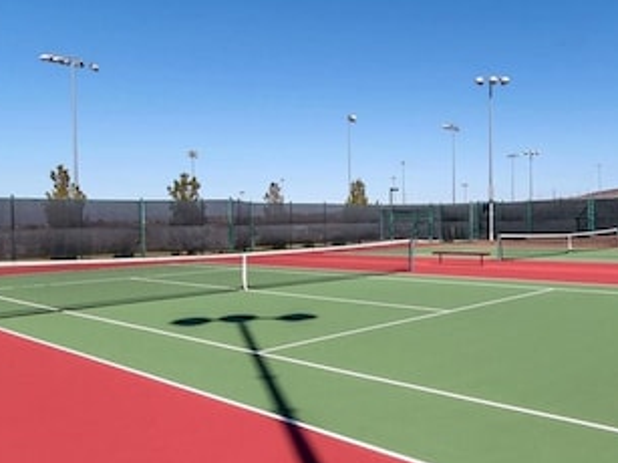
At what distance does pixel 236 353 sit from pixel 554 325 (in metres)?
4.50

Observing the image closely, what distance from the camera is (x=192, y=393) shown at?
6.09 m

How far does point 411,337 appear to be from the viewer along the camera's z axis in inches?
328

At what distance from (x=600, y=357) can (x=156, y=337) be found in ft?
19.2

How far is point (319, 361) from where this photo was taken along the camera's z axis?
714 cm

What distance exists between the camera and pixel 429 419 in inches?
194

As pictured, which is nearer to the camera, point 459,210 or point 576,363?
point 576,363

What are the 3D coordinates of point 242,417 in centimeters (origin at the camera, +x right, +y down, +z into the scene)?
(-50, 152, 529)

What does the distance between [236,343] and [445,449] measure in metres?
4.42

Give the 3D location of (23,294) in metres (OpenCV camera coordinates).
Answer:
(-6.18, 1.41, 15.24)

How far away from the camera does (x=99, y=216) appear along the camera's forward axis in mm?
27230

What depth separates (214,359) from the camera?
7.46 m

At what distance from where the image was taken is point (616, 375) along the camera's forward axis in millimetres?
5849

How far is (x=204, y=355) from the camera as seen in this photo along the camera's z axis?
25.3 feet

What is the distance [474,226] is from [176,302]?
29541 mm

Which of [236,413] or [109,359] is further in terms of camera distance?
[109,359]

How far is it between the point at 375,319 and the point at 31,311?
21.1 feet

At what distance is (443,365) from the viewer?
6.67 meters

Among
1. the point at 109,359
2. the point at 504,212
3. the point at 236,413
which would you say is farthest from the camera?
the point at 504,212

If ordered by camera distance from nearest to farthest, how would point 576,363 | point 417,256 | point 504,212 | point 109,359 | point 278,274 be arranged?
point 576,363 → point 109,359 → point 278,274 → point 417,256 → point 504,212

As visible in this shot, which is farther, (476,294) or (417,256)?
(417,256)

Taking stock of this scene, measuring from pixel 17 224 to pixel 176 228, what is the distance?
603cm

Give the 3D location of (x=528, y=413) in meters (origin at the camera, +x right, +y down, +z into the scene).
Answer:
(1.80, 1.50, 4.88)
